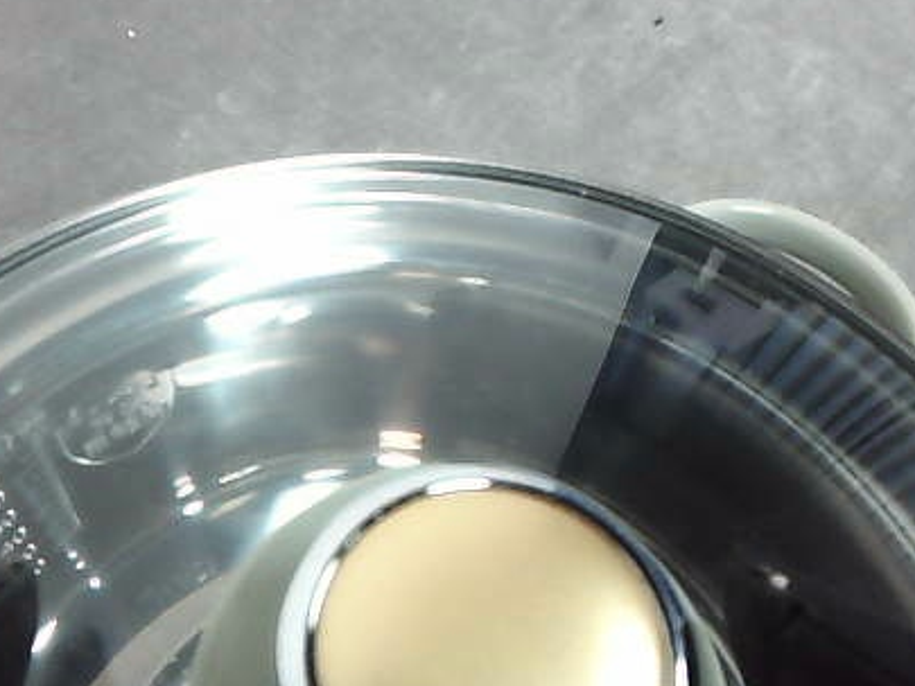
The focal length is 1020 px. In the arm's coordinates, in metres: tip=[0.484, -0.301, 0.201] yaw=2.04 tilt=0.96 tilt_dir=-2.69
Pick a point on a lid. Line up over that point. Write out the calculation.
Lid: at (227, 346)
Going straight down, the gripper lands at: (382, 589)
Gap right in the picture ≈ -0.032 m
Gap up in the picture ≈ 0.077 m
Picture right, in the arm's axes = (cos(yaw), sin(yaw)) = (cos(2.04), sin(2.04)) = (-0.452, 0.892)
Picture up, in the arm's axes = (-sin(yaw), cos(yaw)) = (-0.892, -0.452)
Move = gap right * picture right + gap up * picture up = -0.032 * (-0.452, 0.892) + 0.077 * (-0.892, -0.452) = (-0.054, -0.063) m
New position = tip + move = (0.484, -0.301) + (-0.054, -0.063) = (0.430, -0.364) m
Length of the move = sqrt((-0.054)^2 + (-0.063)^2) = 0.083 m
Lined up before moving (within 0.02 m)? 0.083 >= 0.02, so no
